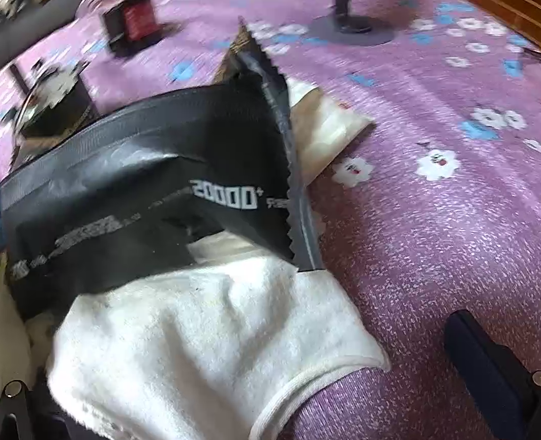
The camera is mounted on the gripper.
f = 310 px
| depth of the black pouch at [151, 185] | 6.9 centimetres |
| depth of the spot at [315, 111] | 14.3 centimetres |
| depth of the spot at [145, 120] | 6.7 centimetres |
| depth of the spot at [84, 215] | 7.0 centimetres |
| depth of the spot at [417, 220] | 12.8 centimetres |
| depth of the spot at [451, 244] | 11.9 centimetres |
